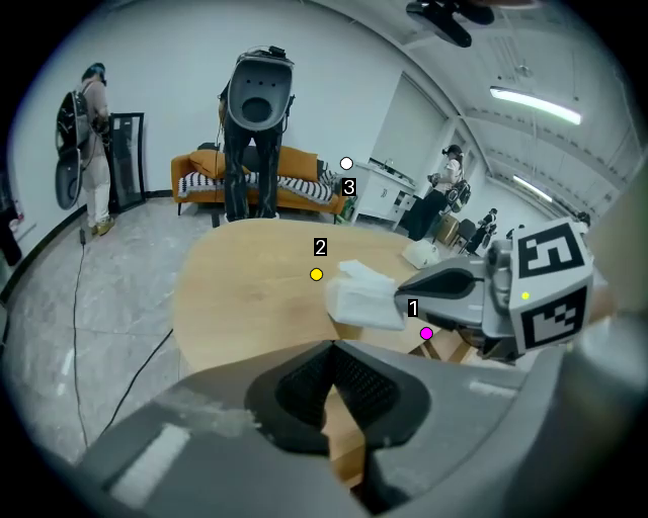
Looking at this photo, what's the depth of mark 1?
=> 11.5 inches
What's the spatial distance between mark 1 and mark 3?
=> 87.5 inches
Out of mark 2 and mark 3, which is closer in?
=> mark 2
